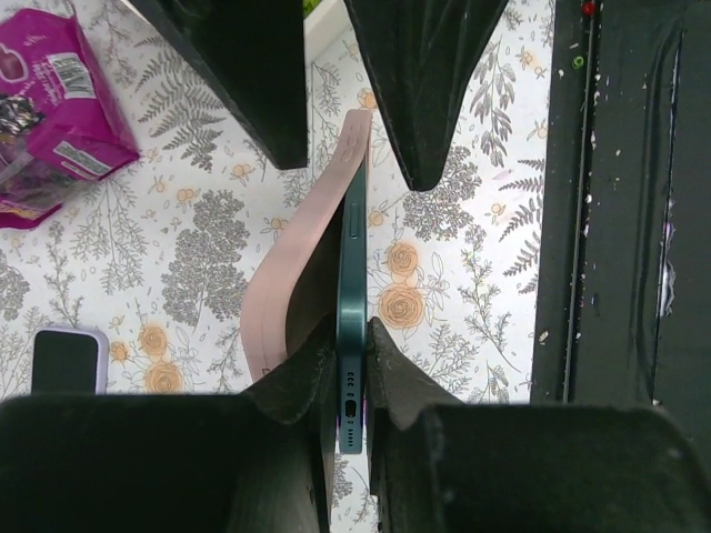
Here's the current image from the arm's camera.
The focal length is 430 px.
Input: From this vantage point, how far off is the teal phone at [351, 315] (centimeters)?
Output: 10.7 cm
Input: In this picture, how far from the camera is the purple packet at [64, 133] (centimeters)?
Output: 34.6 cm
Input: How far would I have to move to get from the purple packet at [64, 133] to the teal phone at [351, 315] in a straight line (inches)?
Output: 14.0 in
